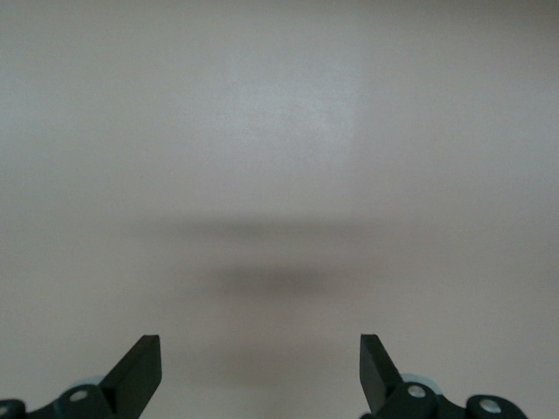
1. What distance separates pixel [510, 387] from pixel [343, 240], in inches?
15.3 in.
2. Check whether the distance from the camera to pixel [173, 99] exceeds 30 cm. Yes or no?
Yes.
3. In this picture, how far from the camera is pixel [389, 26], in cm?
48.0 cm.
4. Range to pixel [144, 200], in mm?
517 mm.
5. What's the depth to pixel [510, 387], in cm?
57.1 cm.
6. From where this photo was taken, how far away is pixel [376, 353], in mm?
130 mm.
